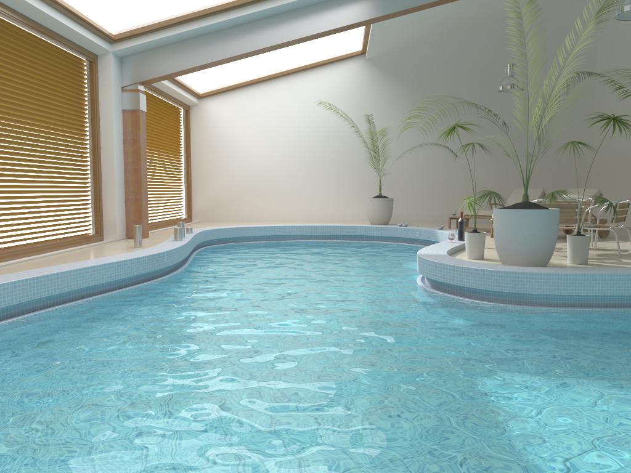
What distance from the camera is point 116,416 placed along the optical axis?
266 centimetres

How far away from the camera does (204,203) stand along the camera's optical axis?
14.3 metres

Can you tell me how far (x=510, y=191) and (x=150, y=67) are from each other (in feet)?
30.3

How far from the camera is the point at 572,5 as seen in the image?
1345 centimetres

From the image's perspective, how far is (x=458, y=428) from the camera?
99.4 inches

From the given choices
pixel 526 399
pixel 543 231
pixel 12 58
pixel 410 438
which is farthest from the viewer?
pixel 12 58

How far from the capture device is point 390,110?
45.6 ft

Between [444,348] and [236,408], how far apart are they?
1.67 metres

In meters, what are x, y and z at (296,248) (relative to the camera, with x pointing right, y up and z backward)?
(-0.37, -0.23, -10.30)

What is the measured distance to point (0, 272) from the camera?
5590mm

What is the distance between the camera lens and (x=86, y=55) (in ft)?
27.6

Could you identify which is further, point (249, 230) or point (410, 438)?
point (249, 230)

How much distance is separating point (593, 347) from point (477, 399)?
1458 millimetres

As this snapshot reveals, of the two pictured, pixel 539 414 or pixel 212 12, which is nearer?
pixel 539 414

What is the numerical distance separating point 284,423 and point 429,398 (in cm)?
81

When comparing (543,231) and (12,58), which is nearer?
(543,231)

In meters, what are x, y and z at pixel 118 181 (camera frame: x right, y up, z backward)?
(-3.28, 0.91, -9.08)

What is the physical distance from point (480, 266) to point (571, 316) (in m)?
1.00

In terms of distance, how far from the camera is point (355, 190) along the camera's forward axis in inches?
555

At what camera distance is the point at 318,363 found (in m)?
3.48

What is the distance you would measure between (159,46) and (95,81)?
3.97 ft

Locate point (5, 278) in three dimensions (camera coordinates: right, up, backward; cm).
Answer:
(-268, -36, -474)

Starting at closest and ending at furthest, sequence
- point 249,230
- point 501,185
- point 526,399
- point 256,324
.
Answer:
point 526,399 → point 256,324 → point 249,230 → point 501,185
